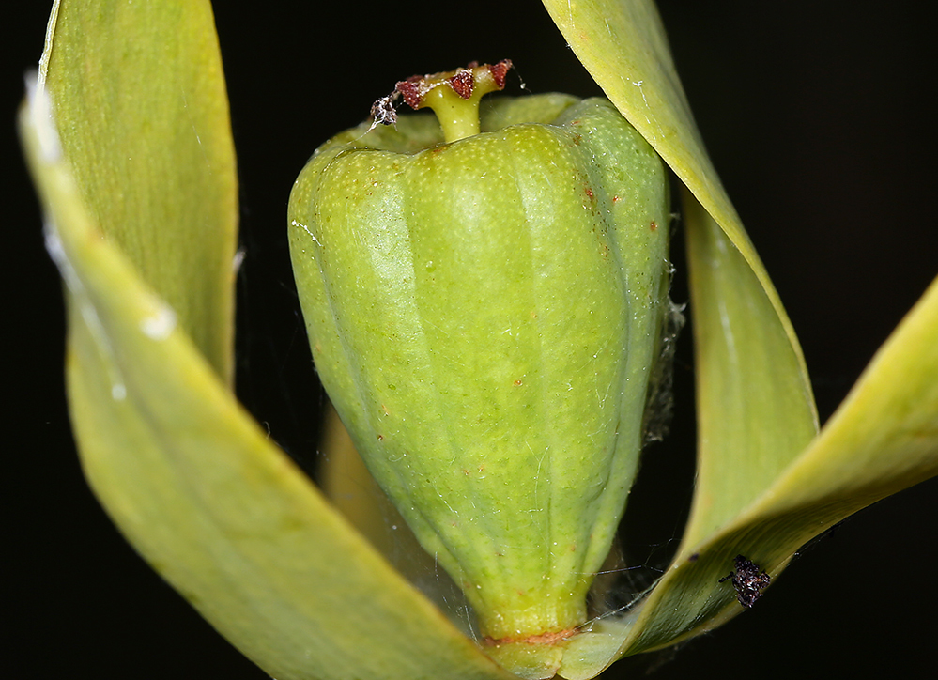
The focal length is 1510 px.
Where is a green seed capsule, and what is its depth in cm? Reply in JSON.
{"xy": [490, 330], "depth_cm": 6.2}
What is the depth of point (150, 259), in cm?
6.6
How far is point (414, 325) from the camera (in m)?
0.063
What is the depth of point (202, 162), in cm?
6.9
